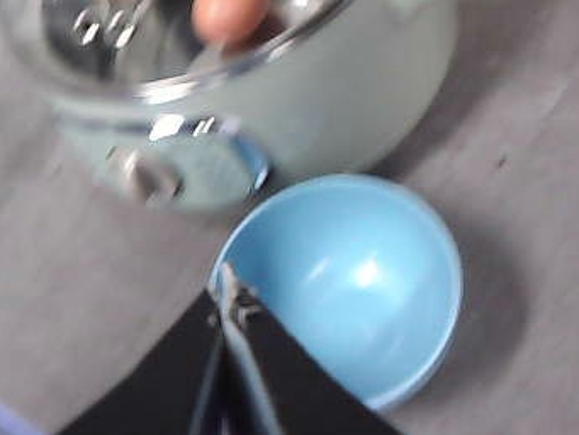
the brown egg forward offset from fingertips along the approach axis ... 33.4 centimetres.
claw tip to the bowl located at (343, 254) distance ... 27.9 centimetres.
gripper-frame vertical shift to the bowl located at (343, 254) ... 12.2 centimetres down.
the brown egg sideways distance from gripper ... 0.3 centimetres right.
